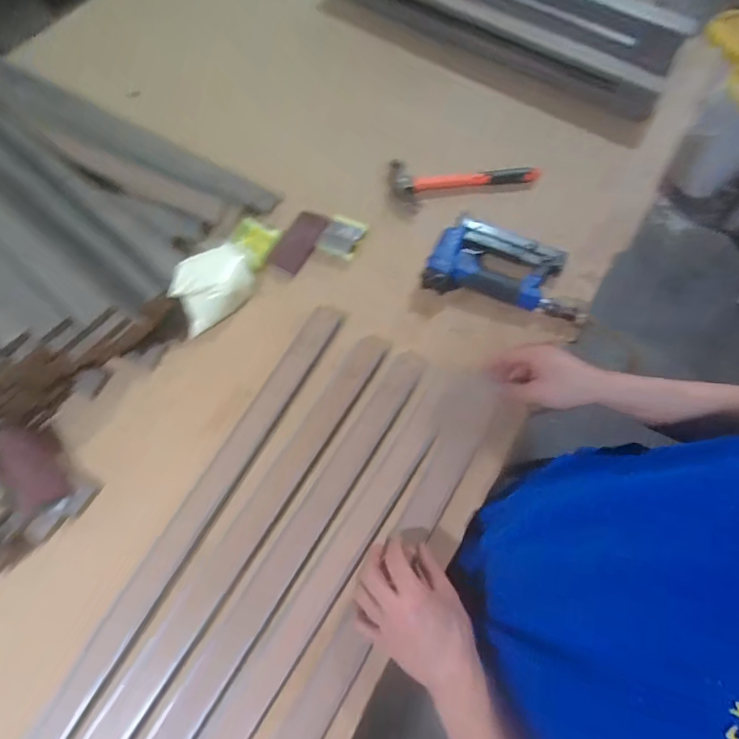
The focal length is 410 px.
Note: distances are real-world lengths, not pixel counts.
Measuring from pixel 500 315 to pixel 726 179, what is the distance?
1.991 metres

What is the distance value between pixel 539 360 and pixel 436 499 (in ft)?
0.707

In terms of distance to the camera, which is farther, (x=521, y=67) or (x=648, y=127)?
(x=521, y=67)

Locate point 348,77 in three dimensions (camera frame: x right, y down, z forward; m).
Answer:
(-0.060, -0.822, 1.152)

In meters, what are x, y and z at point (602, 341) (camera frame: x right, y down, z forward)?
(1.086, -0.132, 1.913)

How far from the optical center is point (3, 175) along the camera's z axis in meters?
0.630

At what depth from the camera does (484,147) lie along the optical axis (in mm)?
1056

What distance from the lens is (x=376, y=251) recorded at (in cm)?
65.9

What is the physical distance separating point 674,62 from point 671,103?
13.3 cm

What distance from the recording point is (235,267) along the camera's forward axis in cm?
62.0

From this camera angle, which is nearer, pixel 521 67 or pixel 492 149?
pixel 521 67

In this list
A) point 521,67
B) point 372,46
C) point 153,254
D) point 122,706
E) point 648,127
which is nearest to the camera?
point 122,706

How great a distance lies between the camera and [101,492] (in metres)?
0.545

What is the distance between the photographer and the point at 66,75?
1096 mm

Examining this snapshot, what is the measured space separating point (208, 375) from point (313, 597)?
0.334 metres

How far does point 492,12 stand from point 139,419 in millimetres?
981

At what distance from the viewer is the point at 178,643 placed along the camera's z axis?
52.1 cm

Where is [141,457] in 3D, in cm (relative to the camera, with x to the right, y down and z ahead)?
(-31.6, 12.3, 56.8)

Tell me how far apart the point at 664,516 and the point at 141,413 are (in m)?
0.620

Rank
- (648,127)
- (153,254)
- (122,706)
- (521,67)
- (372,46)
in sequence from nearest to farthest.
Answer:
(122,706) < (153,254) < (648,127) < (521,67) < (372,46)

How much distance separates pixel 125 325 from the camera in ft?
1.701

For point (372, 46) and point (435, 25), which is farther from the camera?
point (372, 46)

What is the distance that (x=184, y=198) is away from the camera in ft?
2.182
